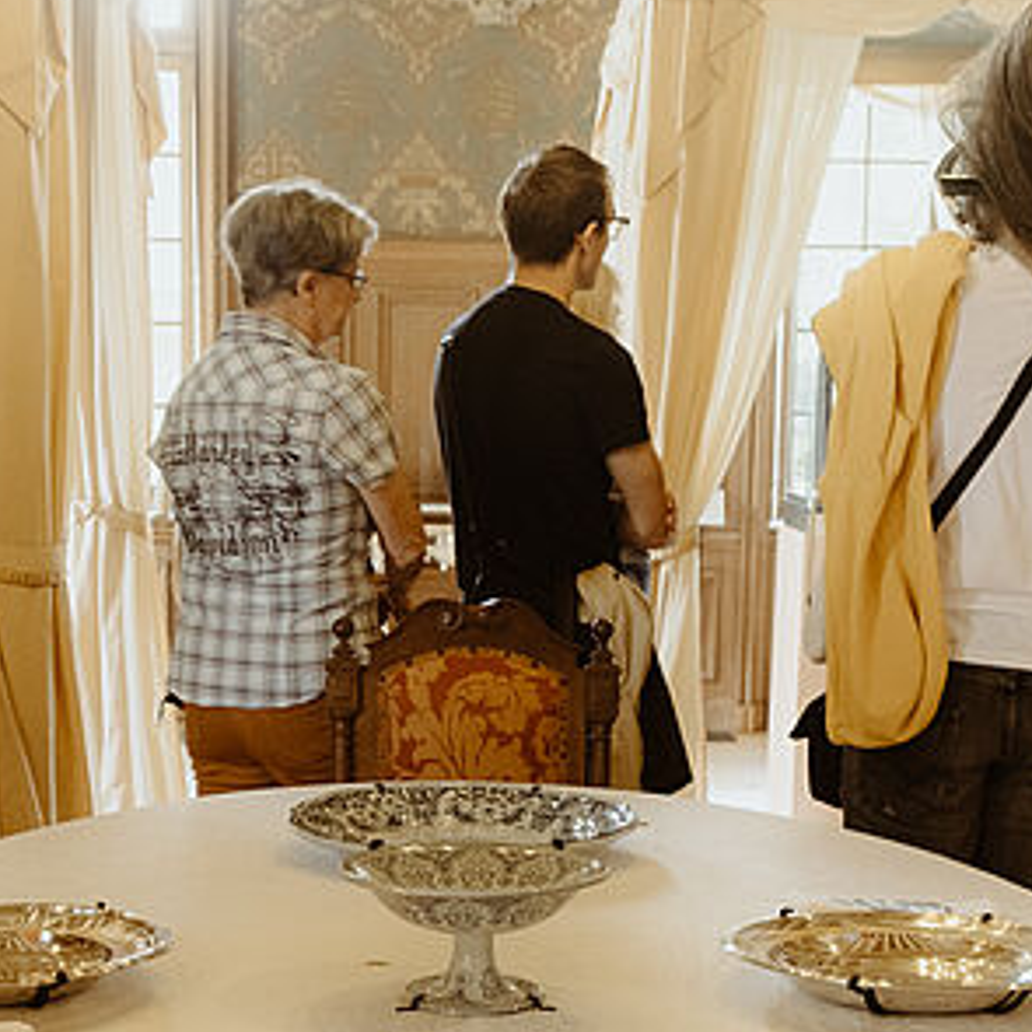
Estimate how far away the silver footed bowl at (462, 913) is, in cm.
187.5
